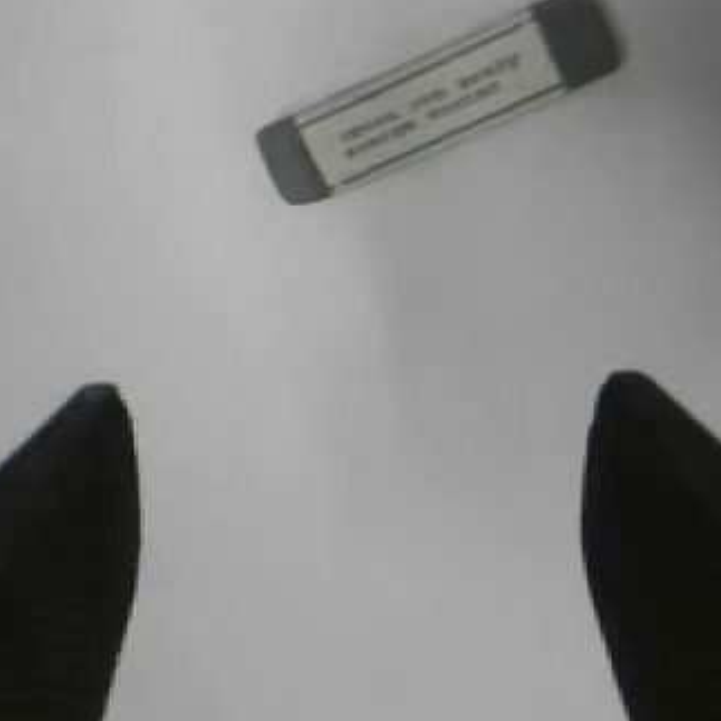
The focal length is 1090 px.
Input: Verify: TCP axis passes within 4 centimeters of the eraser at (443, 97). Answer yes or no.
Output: Yes
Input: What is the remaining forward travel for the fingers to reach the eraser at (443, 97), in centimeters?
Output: The eraser at (443, 97): 7.3 centimeters.
